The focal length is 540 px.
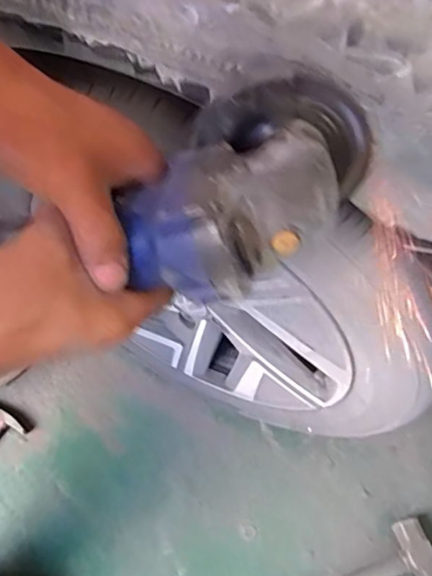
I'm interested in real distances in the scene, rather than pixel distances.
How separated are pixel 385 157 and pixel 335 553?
2.323ft

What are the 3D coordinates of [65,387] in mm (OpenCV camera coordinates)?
(-281, 186, 1001)

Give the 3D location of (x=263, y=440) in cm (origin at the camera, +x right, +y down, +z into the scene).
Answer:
(8.1, 26.2, 92.6)

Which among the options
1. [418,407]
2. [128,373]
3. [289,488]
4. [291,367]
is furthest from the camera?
[128,373]

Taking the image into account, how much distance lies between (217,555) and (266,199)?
73.1cm

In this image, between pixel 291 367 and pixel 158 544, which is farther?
pixel 158 544

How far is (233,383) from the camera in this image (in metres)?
0.857

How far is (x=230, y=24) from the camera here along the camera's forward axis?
30.5 centimetres

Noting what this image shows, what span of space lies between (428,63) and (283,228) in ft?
0.346

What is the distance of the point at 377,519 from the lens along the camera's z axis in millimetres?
863

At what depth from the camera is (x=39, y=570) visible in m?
0.831

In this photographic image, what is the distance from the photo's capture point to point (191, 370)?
2.971 ft

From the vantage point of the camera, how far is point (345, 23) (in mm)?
279

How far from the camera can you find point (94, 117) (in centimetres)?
27.8

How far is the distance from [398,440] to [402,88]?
76.1 cm

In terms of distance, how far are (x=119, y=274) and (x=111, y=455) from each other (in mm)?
727

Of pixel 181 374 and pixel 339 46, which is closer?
pixel 339 46

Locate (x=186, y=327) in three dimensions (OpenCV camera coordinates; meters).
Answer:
(-0.044, 0.059, 0.797)

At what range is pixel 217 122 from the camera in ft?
1.012

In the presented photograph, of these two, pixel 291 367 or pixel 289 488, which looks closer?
pixel 291 367

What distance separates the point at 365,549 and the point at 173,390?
15.91 inches

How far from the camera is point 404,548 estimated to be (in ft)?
2.643

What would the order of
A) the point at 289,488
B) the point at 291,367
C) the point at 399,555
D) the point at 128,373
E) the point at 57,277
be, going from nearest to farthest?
the point at 57,277 → the point at 291,367 → the point at 399,555 → the point at 289,488 → the point at 128,373
